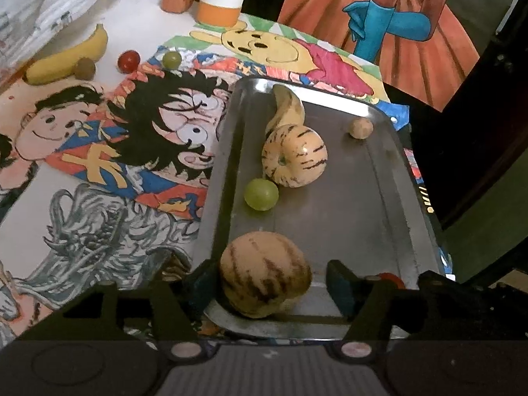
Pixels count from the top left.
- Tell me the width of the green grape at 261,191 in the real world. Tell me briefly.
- About 0.025 m, judging by the image.
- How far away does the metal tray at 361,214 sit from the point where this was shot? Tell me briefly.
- Estimated at 0.250 m.
